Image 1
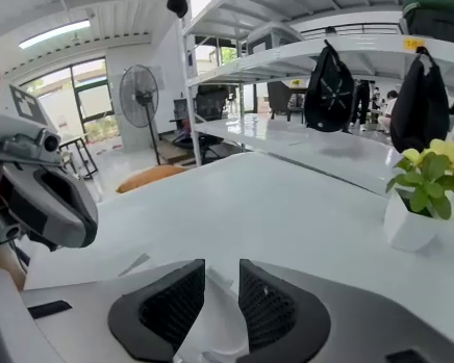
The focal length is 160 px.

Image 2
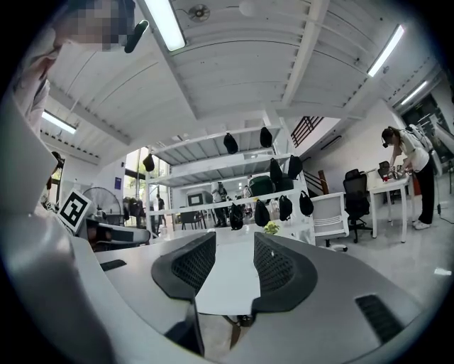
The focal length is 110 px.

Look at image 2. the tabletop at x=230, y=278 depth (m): 0.40
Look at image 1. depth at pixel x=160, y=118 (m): 3.61
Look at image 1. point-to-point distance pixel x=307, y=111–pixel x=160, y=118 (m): 3.94
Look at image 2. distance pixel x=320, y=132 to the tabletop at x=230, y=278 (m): 4.72
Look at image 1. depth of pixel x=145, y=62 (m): 3.04
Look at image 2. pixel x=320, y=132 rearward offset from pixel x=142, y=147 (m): 0.87
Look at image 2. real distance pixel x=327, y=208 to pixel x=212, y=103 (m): 2.53
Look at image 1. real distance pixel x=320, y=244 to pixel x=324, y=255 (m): 0.02
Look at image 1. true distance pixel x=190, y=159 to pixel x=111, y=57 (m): 3.36
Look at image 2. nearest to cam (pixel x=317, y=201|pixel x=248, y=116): pixel x=317, y=201
